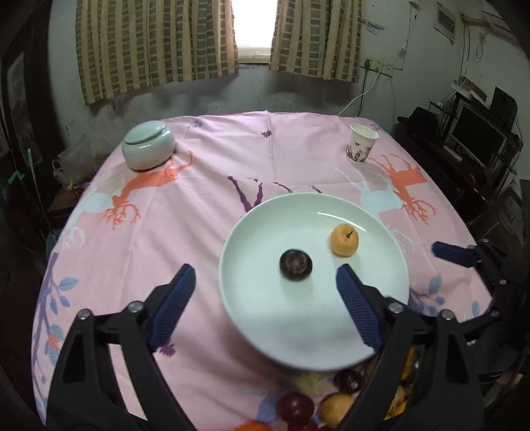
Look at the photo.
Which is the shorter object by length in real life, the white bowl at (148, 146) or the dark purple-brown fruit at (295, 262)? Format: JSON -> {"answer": "dark purple-brown fruit"}
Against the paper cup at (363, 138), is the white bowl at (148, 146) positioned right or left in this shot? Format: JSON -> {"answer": "left"}
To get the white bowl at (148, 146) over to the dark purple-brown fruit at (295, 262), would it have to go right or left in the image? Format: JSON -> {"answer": "right"}
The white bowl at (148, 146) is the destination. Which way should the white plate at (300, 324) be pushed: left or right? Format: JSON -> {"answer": "left"}
